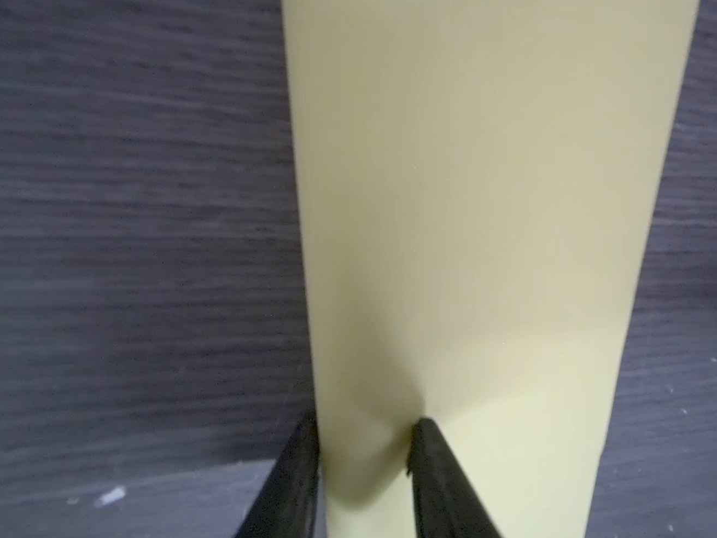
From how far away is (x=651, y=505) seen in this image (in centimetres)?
14.5

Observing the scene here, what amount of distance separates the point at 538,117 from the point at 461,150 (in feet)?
0.062

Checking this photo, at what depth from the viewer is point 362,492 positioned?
10.5 cm

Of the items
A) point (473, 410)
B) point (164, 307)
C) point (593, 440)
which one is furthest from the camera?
point (593, 440)

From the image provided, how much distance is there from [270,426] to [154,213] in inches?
2.22

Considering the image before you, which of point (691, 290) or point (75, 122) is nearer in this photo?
point (75, 122)

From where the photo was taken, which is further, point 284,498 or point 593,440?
point 593,440

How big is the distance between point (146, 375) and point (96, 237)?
31 mm

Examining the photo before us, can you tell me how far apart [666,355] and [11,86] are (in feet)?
0.570

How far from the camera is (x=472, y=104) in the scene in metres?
0.074

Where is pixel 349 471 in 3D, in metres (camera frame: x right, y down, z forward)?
(-0.002, 0.049, 0.102)

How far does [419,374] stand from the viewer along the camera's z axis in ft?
0.309

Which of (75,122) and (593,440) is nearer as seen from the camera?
(75,122)

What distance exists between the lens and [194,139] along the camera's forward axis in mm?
68

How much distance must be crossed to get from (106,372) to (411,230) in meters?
0.073

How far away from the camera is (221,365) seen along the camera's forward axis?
0.087 m

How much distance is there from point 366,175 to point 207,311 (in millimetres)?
44

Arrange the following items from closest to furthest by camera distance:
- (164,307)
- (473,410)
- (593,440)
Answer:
(164,307) → (473,410) → (593,440)

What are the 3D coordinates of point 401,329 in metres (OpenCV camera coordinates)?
(0.010, 0.013, 0.089)

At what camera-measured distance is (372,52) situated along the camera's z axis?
67mm

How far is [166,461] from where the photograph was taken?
0.094 m

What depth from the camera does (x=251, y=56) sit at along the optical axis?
64mm

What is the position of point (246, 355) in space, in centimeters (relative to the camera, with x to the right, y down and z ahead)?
(-2.6, 1.8, 8.8)
